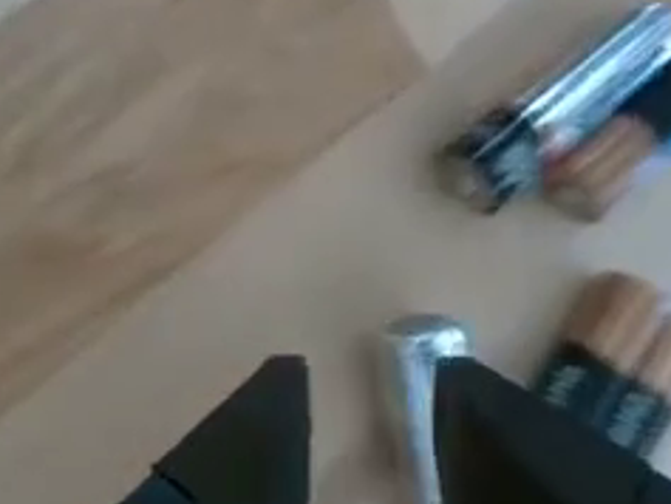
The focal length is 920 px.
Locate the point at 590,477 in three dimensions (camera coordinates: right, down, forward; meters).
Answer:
(0.021, 0.018, 0.076)

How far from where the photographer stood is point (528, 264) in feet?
0.567

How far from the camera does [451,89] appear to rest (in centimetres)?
16.2

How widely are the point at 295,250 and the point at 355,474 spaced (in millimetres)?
42

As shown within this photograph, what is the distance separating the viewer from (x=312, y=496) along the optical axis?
16.0 cm

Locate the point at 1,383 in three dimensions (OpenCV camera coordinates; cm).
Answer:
(-5.1, 2.0, 13.6)

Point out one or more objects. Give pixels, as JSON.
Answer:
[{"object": "silvery battery", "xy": [420, 411]}]

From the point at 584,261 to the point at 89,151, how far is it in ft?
0.314

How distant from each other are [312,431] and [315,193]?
0.041 m

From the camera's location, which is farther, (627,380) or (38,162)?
(627,380)

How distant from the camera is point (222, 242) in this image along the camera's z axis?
0.485ft

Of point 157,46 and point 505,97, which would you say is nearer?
point 157,46

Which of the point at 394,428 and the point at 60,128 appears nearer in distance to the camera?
the point at 60,128

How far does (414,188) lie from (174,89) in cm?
4.6

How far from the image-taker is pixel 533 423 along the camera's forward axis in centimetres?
8.8

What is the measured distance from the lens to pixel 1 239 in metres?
0.133

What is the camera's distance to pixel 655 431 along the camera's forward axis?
180 millimetres

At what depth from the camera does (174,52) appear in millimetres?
141
